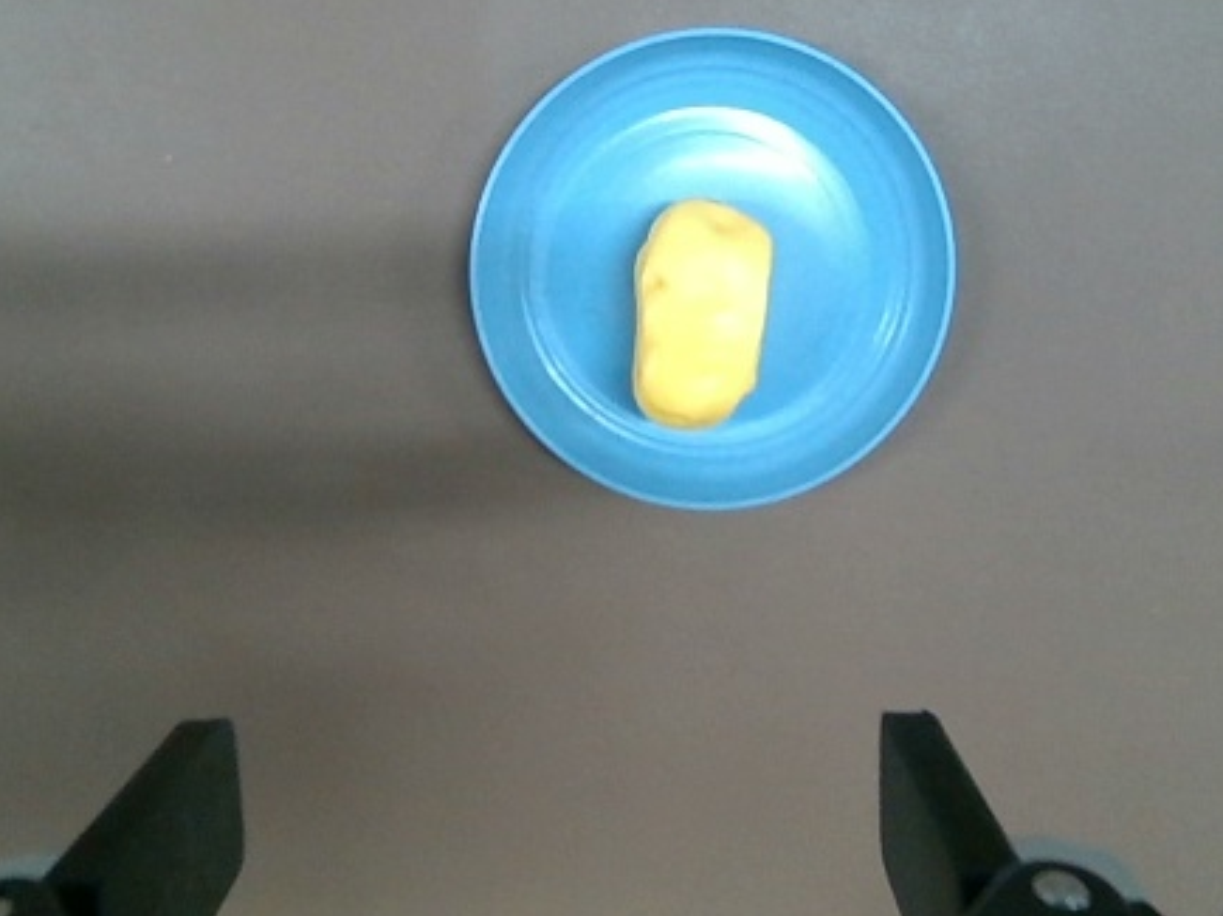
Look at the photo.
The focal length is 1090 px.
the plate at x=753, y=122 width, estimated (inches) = 7.7
